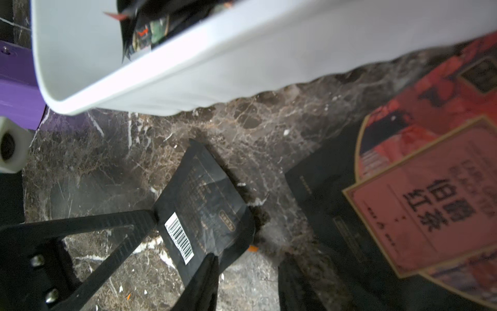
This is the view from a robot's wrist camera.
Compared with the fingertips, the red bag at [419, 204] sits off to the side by 7 cm to the right.
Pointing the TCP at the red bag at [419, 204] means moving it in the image up.
